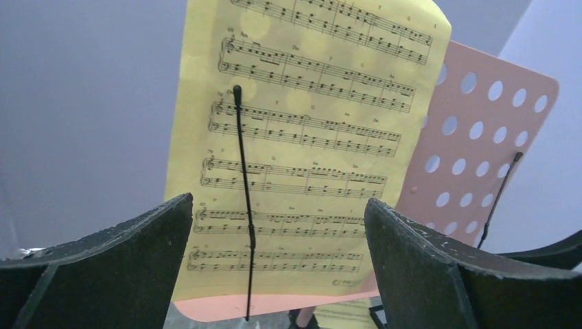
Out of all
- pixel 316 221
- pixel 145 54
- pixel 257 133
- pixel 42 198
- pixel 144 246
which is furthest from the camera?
pixel 42 198

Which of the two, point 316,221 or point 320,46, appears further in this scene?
point 316,221

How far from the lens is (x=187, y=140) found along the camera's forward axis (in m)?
0.202

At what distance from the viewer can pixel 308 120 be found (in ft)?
0.756

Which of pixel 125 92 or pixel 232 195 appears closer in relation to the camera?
pixel 232 195

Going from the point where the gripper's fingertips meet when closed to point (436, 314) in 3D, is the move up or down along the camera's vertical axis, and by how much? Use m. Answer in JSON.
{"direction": "down", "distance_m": 0.020}

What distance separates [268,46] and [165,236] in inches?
5.46

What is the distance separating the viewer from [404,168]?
0.279 metres

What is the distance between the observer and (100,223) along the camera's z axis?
30.21 inches

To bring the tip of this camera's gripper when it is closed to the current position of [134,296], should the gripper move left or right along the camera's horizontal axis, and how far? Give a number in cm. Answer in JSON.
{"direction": "left", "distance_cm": 4.4}

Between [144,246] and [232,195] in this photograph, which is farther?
[232,195]

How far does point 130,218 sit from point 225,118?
0.713 m

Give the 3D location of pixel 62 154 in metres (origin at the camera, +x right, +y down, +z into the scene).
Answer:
(-0.501, -0.026, 0.645)

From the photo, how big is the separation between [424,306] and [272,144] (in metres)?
0.162

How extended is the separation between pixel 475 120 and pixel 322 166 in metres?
0.181

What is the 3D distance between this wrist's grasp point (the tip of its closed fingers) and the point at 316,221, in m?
0.123

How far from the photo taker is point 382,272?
4.61 inches

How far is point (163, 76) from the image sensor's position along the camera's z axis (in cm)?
61.6

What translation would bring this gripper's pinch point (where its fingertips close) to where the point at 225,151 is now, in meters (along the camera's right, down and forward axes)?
(-0.041, -0.029, 0.065)

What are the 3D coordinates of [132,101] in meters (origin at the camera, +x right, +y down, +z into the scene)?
(-0.336, -0.138, 0.628)

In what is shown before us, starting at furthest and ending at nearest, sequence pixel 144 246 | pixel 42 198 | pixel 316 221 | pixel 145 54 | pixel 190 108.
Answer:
pixel 42 198
pixel 145 54
pixel 316 221
pixel 190 108
pixel 144 246

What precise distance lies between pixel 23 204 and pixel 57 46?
0.391 meters

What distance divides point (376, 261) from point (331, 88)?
142 millimetres

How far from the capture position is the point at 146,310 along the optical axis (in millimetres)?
102

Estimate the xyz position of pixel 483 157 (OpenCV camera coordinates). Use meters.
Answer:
(0.221, -0.010, 0.336)

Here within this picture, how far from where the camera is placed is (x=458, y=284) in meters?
0.065

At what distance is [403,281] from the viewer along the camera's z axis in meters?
0.096
